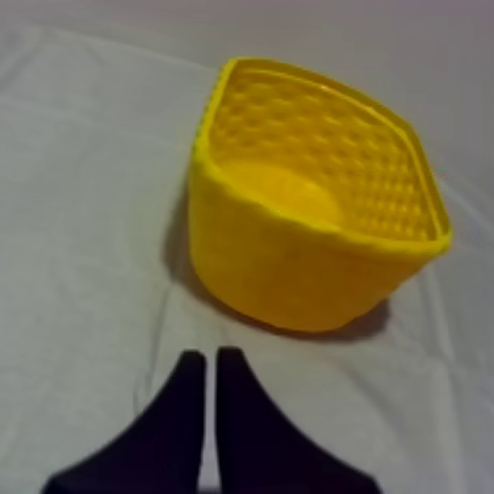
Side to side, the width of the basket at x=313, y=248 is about 15.9 cm.
